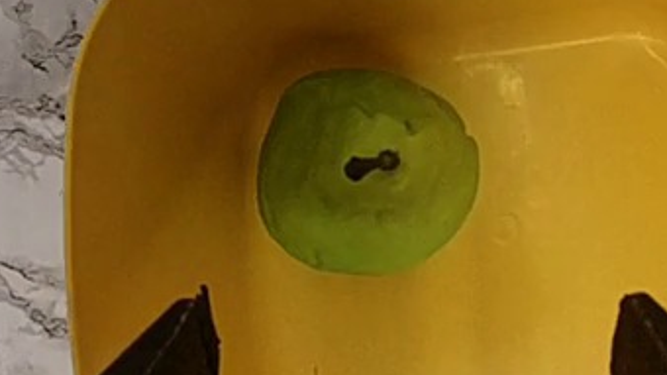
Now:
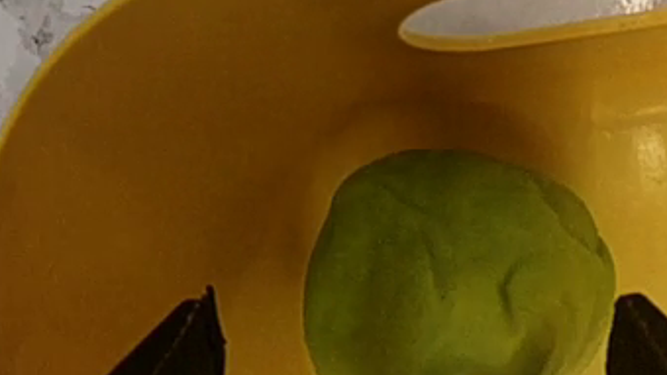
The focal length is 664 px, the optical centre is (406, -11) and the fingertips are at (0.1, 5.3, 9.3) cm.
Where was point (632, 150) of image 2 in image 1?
[487, 83]
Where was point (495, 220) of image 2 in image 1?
[396, 96]
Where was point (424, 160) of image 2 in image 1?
[342, 71]
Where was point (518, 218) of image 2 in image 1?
[412, 97]
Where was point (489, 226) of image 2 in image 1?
[392, 98]
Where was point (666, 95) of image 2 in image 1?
[510, 41]
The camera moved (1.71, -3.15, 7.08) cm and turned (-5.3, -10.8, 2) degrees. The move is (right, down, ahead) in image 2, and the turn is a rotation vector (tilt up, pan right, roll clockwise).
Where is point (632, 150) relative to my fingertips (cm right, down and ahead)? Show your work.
Match in image 1: (487, 83)
Lens distortion: large, but it has little effect on this depth
Without the rotation = (487, 83) rotated by (5.3, 10.8, -2) degrees = (620, 18)
Shift in y = 18 - 150 = -132 px
Pixels from centre = 18 - (-11) = 29 px
Depth = (focal length * move down - pixels from centre * move ahead) / shift = (664 * (-3.15) - 29 * 7.08) / (-132) = (-2091.6 - 205.32) / (-132) = -2296.92 / (-132) = 17.4 cm
Right of the camera ~ 6.3 cm
Down from the camera ~ 4.5 cm
From the fingertips = (right, down, depth) - fingertips = (6.3, 4.5, 17.4) - (0.1, 5.3, 9.3) = (6.2, -0.8, 8.1) cm
Between the fingers? no
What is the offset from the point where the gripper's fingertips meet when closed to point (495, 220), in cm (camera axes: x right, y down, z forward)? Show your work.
Match in image 1: (396, 96)
Lens distortion: small
Without the rotation = (396, 96) rotated by (5.3, 10.8, -2) degrees = (525, 33)
Shift in y = 33 - 220 = -187 px
Pixels from centre = 33 - (-11) = 44 px
Depth = (focal length * move down - pixels from centre * move ahead) / shift = (664 * (-3.15) - 44 * 7.08) / (-187) = (-2091.6 - 311.52) / (-187) = -2403.12 / (-187) = 12.9 cm
Right of the camera ~ 1.8 cm
Down from the camera ~ 4.7 cm
From the fingertips = (right, down, depth) - fingertips = (1.8, 4.7, 12.9) - (0.1, 5.3, 9.3) = (1.7, -0.6, 3.6) cm
Between the fingers? no
